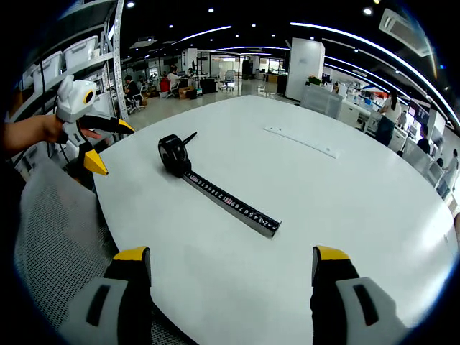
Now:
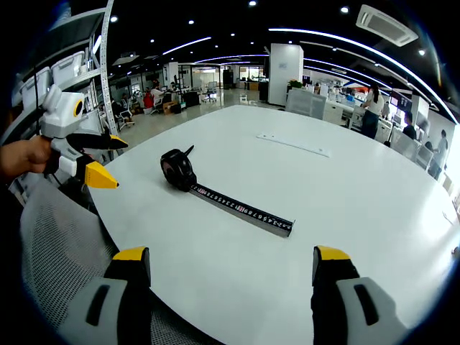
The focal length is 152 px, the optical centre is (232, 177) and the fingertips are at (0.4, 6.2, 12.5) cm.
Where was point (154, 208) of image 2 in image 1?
[147, 193]
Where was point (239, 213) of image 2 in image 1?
[226, 205]
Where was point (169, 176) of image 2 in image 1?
[165, 161]
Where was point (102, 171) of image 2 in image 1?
[97, 160]
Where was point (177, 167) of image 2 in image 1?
[172, 152]
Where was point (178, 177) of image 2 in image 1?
[172, 163]
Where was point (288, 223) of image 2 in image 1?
[274, 223]
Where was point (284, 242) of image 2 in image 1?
[269, 242]
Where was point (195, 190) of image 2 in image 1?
[188, 177]
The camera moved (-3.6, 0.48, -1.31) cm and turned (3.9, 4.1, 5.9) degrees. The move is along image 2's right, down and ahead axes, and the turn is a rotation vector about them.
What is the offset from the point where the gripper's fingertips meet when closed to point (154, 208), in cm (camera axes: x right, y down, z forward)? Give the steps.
Match in image 1: (147, 193)
Lens distortion: too large to triangulate
Estimated depth ~ 29.4 cm
Right of the camera ~ -17.0 cm
Down from the camera ~ 6.8 cm
Offset = (right, down, depth) - fingertips = (-17.0, 6.8, 29.4) - (0.4, 6.2, 12.5) = (-17.4, 0.6, 16.9) cm
Between the fingers? no
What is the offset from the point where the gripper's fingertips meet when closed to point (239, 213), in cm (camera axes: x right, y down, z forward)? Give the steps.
Match in image 1: (226, 205)
Lens distortion: small
With the camera's turn undone = (226, 205) rotated by (-3.9, -4.1, -5.9) degrees = (218, 217)
Disparity in x = 218 - 239 = -21 px
Pixels from centre = 218 - 232 = -14 px
Depth = (focal length * move right - pixels from centre * move ahead) / disparity = (152 * (-3.6) - (-14) * (-1.31)) / (-21) = (-547.2 - 18.34) / (-21) = -565.54 / (-21) = 26.9 cm
Right of the camera = (x - centre x) * depth / focal length = (239 - 232) * 26.9 / 152 = 1.2 cm
Down from the camera = (y - centre y) * depth / focal length = (213 - 177) * 26.9 / 152 = 6.4 cm
Offset = (right, down, depth) - fingertips = (1.2, 6.4, 26.9) - (0.4, 6.2, 12.5) = (0.8, 0.2, 14.4) cm
Between the fingers? no
